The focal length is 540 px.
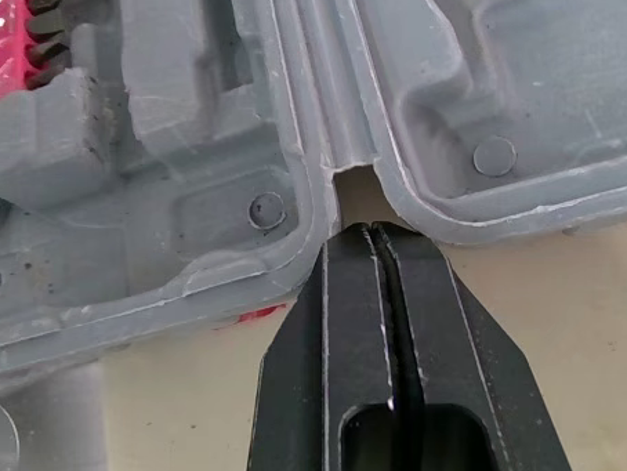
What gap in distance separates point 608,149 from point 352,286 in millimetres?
54

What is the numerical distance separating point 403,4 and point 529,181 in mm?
43

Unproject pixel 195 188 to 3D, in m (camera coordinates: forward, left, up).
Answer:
(0.116, 0.025, 0.010)

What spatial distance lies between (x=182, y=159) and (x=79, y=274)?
0.035 meters

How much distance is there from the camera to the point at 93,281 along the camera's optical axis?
0.395 ft

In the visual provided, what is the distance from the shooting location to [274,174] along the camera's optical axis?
11.1 cm

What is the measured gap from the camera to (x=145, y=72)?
0.116 metres

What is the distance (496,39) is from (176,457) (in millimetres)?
105

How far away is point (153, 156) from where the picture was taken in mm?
118

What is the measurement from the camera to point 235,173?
0.371ft

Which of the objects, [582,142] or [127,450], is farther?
[127,450]

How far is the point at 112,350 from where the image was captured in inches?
4.29

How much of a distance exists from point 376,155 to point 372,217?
0.012 m

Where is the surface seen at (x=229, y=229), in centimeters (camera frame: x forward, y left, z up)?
(11.2, 1.7, 0.1)

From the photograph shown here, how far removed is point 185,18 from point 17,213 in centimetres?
6.2

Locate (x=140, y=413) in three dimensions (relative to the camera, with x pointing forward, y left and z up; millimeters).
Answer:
(116, 37, -37)

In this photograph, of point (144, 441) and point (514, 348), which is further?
point (144, 441)

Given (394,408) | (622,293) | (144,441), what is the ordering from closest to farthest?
(394,408), (622,293), (144,441)

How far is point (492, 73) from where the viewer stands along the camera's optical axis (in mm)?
102

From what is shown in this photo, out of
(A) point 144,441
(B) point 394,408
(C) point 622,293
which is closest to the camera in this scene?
(B) point 394,408

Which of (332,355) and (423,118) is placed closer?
(332,355)

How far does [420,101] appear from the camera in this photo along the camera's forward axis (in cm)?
9.8

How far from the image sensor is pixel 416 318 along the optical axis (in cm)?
6.8
